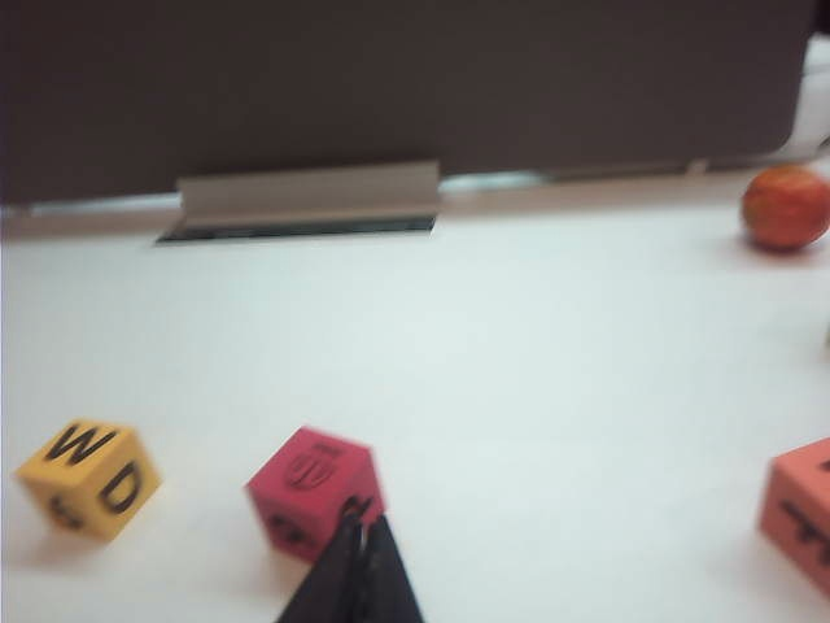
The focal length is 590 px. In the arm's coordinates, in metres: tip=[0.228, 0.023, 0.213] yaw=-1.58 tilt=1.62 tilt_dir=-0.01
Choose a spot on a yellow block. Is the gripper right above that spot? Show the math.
Yellow block: at (91, 476)
Going straight down, the gripper lands: below the picture
Gap right in the picture: about -0.205 m
Gap up in the picture: about 0.185 m
Picture right, in the arm's axes = (cos(yaw), sin(yaw)) = (cos(-1.58), sin(-1.58)) = (-0.009, -1.000)
Picture up, in the arm's axes = (-sin(yaw), cos(yaw)) = (1.000, -0.009)
Move = gap right * picture right + gap up * picture up = -0.205 * (-0.009, -1.000) + 0.185 * (1.000, -0.009) = (0.187, 0.203) m
Target = tip + move = (0.228, 0.023) + (0.187, 0.203) = (0.415, 0.226) m
Length of the move = sqrt(0.187^2 + 0.203^2) = 0.276 m
Lined up (within 0.02 m)? 0.276 >= 0.02, so no
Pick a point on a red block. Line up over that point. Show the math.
Red block: at (318, 476)
Going straight down, the gripper lands: below the picture
Gap right in the picture: about -0.067 m
Gap up in the picture: about 0.166 m
Picture right, in the arm's axes = (cos(yaw), sin(yaw)) = (cos(-1.58), sin(-1.58)) = (-0.009, -1.000)
Picture up, in the arm's axes = (-sin(yaw), cos(yaw)) = (1.000, -0.009)
Move = gap right * picture right + gap up * picture up = -0.067 * (-0.009, -1.000) + 0.166 * (1.000, -0.009) = (0.167, 0.066) m
Target = tip + move = (0.228, 0.023) + (0.167, 0.066) = (0.395, 0.089) m
Length of the move = sqrt(0.167^2 + 0.066^2) = 0.180 m
Lined up before the move (within 0.02 m)? 0.180 >= 0.02, so no
